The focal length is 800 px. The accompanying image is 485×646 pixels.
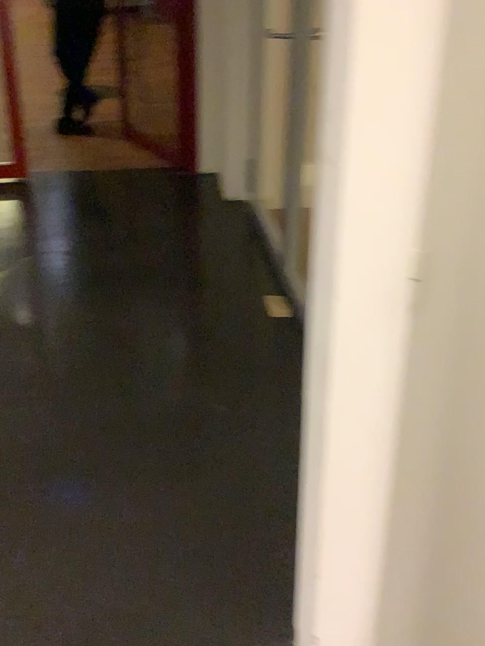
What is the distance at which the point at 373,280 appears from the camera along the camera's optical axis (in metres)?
1.22

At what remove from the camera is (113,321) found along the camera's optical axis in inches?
127

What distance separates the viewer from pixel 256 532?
2.12 metres

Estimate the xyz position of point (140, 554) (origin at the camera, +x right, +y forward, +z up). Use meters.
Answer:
(-0.26, 2.03, -0.58)

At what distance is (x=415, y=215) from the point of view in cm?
104

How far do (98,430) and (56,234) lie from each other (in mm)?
1795

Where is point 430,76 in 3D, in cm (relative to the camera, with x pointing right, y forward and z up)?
(23, 97, 30)

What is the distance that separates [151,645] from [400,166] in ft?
3.95

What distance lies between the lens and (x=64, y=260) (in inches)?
149

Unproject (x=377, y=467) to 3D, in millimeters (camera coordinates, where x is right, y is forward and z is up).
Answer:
(216, 1317, -232)

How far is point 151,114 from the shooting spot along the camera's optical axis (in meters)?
4.90

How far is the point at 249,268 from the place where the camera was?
370 centimetres

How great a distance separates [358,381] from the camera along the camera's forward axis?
1.29m

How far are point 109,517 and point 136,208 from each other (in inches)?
101

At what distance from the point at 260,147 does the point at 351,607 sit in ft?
10.6

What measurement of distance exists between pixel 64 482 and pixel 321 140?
1470 mm

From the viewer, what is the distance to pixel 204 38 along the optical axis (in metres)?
4.67
